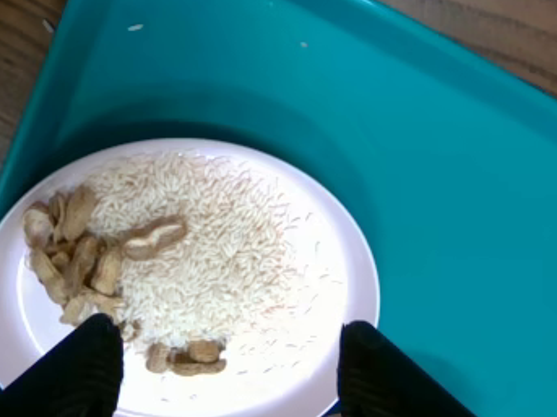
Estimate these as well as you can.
The teal tray @ (543, 232) stays put; if you carried the white bowl @ (242, 406) there, would you move it right or left across the image? right
In the image, which vertical direction moves the gripper away from the white bowl @ (242, 406)? up
With respect to the image's vertical axis, is the white bowl @ (242, 406) displaced down or up from the teal tray @ (543, 232)? down
Will the fingertips go beyond the white bowl @ (242, 406) if the gripper is pushed forward 3 in? (Y/N) N
